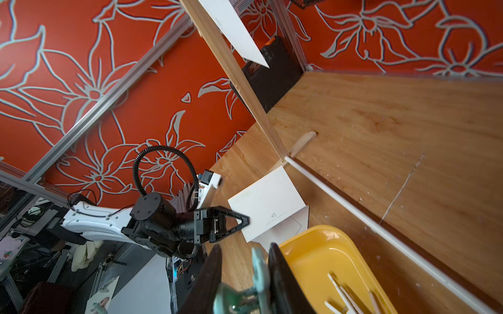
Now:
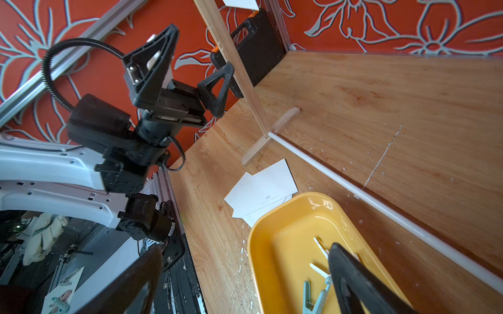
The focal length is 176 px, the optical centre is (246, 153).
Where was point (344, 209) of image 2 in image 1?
[359, 245]
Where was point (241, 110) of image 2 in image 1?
[259, 132]
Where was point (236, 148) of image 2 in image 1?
[255, 170]
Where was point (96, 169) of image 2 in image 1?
moved
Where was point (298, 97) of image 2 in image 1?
[314, 120]
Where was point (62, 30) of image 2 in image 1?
[108, 74]
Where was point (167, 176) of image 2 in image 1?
[191, 195]
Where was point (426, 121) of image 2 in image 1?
[449, 152]
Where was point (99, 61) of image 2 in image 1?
[136, 96]
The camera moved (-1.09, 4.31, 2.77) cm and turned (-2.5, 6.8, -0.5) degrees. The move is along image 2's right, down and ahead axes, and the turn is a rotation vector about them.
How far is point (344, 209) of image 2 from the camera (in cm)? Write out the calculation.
Same point in image 1: (359, 245)
Lens distortion: small, but non-square pixels can throw off triangulation
Depth by eye ≈ 32.0 cm
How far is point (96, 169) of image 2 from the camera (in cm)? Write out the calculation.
Same point in image 1: it moved, so can't triangulate
Depth by eye ≈ 28.4 cm
